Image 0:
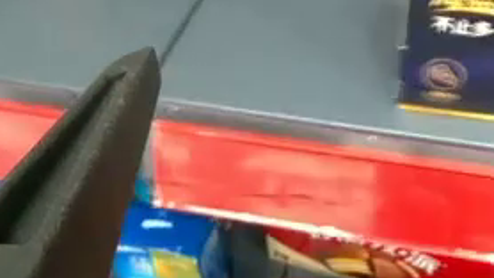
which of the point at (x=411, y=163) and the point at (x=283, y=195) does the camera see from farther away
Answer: It's the point at (x=283, y=195).
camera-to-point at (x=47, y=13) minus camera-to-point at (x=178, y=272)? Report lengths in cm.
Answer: I'd say -20.1 cm.
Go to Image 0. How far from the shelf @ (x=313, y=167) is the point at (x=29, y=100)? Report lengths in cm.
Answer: Around 13.2 cm, point to point.
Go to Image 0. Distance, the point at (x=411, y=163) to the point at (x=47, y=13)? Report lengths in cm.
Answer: About 20.4 cm.
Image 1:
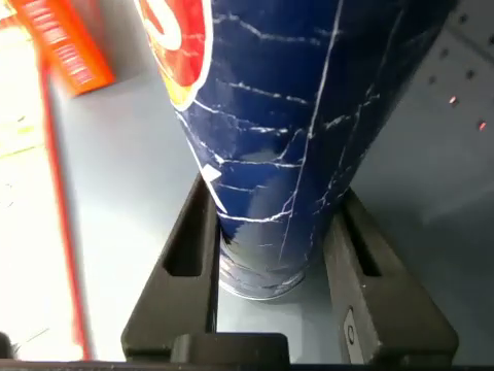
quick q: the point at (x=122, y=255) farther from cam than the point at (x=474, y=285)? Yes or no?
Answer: Yes
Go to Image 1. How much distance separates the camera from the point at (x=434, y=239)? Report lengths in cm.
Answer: Close to 21.3 cm.
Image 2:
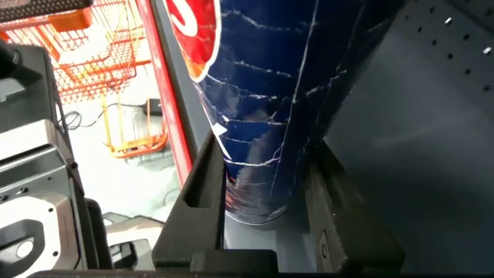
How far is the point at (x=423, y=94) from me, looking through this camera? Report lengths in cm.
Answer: Estimated at 27.0 cm.
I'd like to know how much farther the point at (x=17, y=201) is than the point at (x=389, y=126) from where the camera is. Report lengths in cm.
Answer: Something like 8.0 cm.
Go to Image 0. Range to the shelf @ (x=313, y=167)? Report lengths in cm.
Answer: Its depth is about 23.4 cm.
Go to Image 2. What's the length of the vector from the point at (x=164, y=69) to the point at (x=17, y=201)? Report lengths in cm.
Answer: The distance is about 27.0 cm.
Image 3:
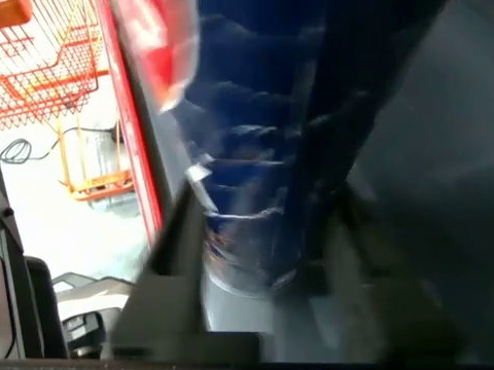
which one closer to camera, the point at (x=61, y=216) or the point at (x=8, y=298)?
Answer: The point at (x=8, y=298), I think.
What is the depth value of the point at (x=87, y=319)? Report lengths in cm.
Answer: The depth is 79.4 cm.
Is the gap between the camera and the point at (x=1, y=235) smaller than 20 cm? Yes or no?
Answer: No
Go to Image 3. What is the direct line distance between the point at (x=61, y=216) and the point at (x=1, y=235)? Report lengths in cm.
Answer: Straight line: 97.1 cm.
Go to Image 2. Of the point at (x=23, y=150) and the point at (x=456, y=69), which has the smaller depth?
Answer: The point at (x=456, y=69) is closer to the camera.
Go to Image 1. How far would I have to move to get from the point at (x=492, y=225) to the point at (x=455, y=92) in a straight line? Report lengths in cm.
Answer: It comes to 10.3 cm.
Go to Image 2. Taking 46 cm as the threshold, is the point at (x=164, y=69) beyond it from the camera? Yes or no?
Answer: No
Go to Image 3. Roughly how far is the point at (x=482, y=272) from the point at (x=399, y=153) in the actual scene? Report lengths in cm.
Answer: The distance is about 8.8 cm.
